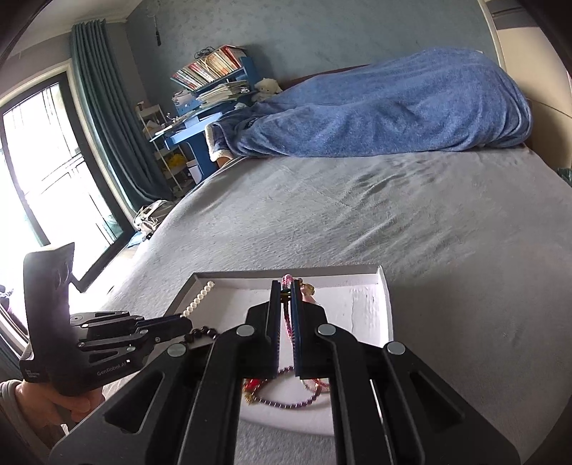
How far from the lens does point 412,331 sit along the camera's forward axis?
7.63 inches

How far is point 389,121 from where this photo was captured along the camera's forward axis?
24.11 inches

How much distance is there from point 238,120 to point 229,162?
10.73 inches

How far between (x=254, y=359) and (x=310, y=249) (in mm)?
304

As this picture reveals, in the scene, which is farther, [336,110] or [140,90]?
[140,90]

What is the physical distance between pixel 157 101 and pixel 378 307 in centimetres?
245.8

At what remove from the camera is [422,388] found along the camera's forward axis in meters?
0.046

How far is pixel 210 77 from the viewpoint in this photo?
126.9cm

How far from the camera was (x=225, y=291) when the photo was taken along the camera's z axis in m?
0.337

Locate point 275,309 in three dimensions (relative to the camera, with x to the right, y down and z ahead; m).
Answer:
(-0.004, 0.034, 0.096)

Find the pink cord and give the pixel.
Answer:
(287, 283)

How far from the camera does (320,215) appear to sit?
1.416 feet

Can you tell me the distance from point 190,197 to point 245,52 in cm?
134.8

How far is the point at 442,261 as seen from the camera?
0.249m

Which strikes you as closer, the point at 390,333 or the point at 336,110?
the point at 390,333

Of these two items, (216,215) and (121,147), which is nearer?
(216,215)

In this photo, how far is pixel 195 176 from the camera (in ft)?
6.259

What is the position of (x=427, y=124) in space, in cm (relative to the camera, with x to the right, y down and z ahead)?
(47.5, -36.4, 54.6)
